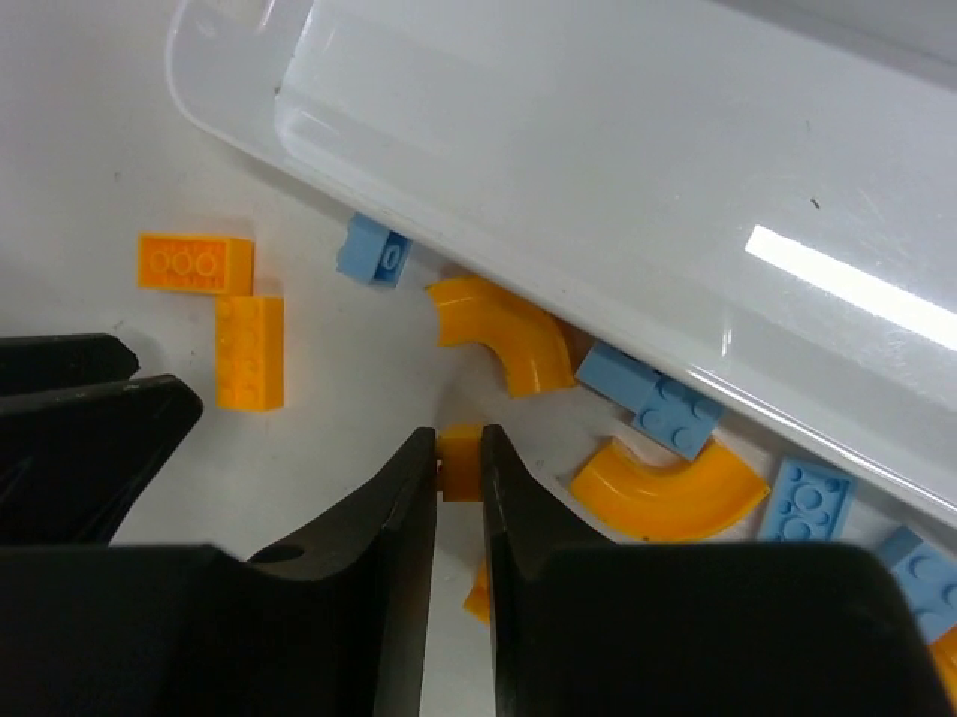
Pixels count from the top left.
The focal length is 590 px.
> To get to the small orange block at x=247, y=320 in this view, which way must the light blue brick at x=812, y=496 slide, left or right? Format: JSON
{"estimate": "left"}
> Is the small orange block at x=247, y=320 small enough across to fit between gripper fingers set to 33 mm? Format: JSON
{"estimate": true}
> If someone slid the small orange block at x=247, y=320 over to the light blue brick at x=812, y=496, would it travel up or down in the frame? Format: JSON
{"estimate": "down"}
